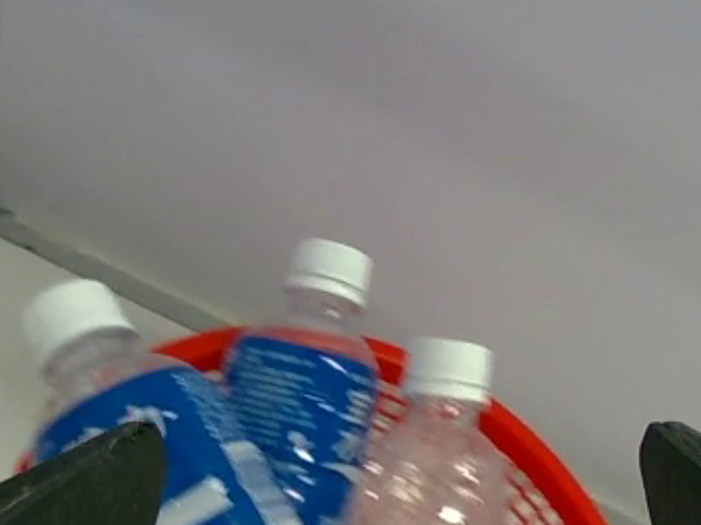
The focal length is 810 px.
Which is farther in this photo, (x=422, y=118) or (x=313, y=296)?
(x=422, y=118)

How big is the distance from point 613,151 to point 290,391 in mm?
324

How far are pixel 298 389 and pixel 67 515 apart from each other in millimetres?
172

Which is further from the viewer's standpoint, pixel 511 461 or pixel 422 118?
pixel 422 118

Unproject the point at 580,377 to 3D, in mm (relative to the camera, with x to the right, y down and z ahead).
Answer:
(182, 91, 621)

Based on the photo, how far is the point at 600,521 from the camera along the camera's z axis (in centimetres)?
33.8

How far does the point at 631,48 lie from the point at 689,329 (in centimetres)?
21.6

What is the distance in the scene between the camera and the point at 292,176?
1.929ft

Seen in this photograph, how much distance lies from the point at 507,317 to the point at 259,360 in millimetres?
353

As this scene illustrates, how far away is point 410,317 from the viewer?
631mm

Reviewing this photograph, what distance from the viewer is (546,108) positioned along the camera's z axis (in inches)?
20.28

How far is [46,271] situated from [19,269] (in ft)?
0.060

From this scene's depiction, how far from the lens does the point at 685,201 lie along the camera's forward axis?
52.3cm

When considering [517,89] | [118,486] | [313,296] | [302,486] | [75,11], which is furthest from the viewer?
[75,11]

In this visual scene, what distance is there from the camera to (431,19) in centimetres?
50.3

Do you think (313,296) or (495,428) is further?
(495,428)

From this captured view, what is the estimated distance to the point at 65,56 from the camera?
0.580 metres

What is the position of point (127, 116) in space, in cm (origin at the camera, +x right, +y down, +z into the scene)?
(-15.4, -10.0, 59.5)

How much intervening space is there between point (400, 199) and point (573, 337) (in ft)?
0.559

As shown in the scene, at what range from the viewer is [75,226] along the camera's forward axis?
66.0 centimetres

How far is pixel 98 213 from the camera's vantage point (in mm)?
648

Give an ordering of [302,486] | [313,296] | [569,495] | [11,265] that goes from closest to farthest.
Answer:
[302,486] → [313,296] → [569,495] → [11,265]

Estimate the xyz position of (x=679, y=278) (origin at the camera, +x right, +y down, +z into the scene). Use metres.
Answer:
(0.233, 0.011, 0.554)
